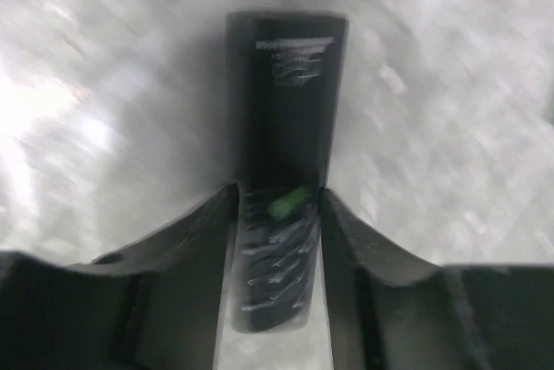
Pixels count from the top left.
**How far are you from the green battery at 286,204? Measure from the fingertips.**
I'd put it at 10 millimetres.

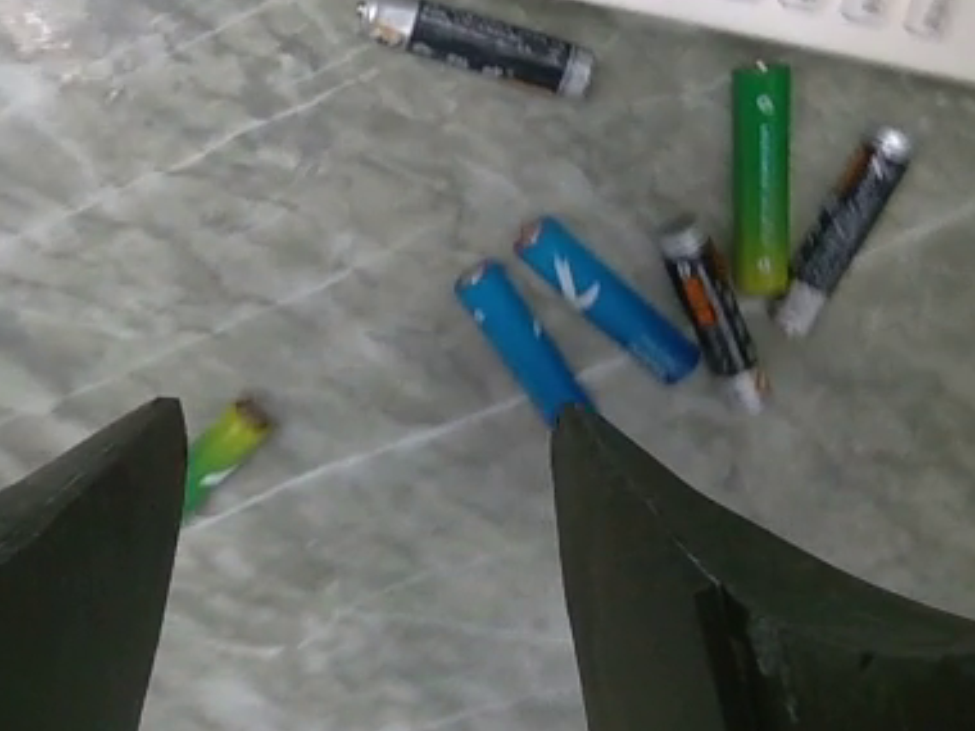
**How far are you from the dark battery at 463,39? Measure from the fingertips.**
I'd put it at 74 millimetres.

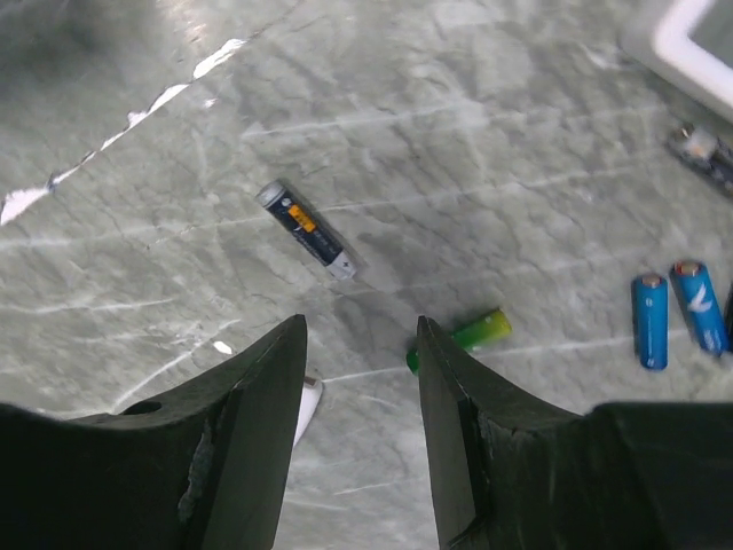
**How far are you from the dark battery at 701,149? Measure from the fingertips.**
I'd put it at 123 millimetres.

